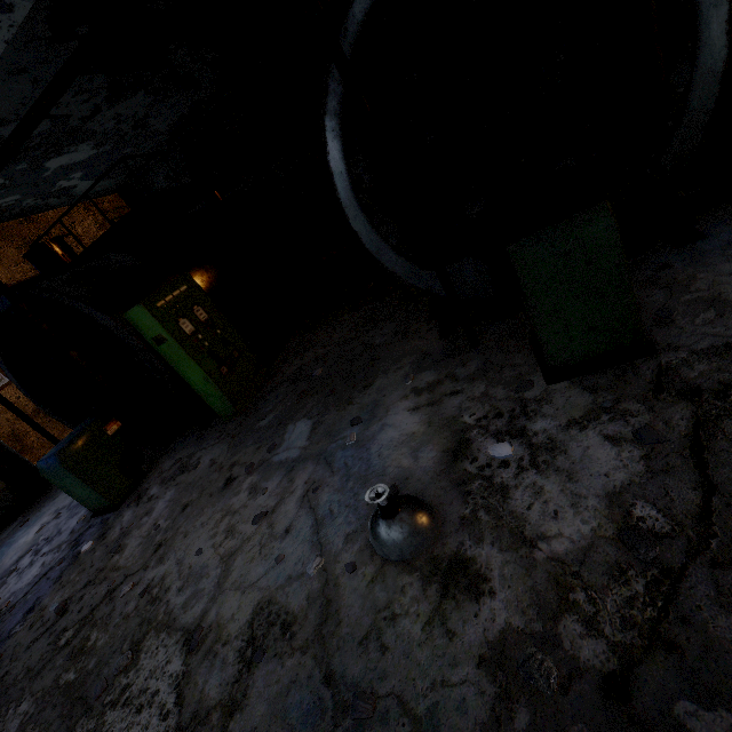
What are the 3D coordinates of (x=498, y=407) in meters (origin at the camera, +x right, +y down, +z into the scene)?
(1.24, 0.39, 3.44)

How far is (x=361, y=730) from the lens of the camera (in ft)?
6.67

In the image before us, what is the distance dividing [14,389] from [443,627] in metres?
14.4

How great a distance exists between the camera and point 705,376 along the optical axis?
262cm

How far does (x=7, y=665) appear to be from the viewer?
4293mm

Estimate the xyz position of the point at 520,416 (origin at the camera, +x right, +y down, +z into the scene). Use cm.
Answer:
(136, 45, 321)

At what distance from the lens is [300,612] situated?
2820 millimetres

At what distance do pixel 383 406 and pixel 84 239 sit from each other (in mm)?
16424

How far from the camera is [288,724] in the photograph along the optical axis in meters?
2.25

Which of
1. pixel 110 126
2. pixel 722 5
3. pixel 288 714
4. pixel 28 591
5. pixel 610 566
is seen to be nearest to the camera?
pixel 610 566

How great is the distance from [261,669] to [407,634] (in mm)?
1168

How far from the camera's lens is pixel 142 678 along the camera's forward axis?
3107mm

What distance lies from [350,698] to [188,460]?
5083mm

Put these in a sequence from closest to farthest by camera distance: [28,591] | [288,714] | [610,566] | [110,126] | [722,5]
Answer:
1. [610,566]
2. [288,714]
3. [722,5]
4. [28,591]
5. [110,126]

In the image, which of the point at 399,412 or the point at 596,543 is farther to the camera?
the point at 399,412

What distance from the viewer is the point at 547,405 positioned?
316cm

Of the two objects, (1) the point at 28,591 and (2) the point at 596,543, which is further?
(1) the point at 28,591

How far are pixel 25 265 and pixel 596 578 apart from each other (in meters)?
17.4

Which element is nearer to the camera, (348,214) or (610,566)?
(610,566)

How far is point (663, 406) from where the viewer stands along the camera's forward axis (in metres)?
2.60

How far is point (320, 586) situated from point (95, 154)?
15.1m

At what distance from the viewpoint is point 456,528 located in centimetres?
269

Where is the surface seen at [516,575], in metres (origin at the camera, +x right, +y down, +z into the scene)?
(0.92, 1.28, 2.24)
